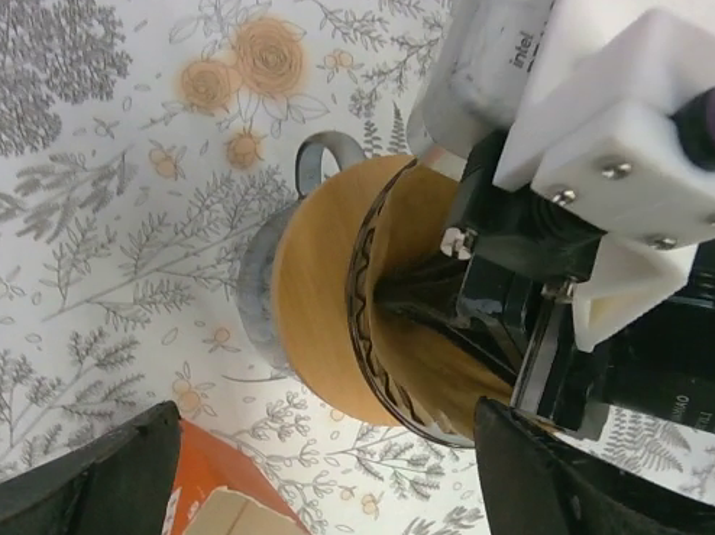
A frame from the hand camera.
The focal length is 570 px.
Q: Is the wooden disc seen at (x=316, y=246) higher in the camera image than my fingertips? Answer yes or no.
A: Yes.
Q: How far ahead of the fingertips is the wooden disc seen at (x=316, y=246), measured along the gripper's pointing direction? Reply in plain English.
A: Along the tool axis, the wooden disc seen at (x=316, y=246) sits beyond the tool tip by 9.6 cm.
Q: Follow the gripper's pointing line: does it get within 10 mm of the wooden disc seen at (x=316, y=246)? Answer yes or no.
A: no
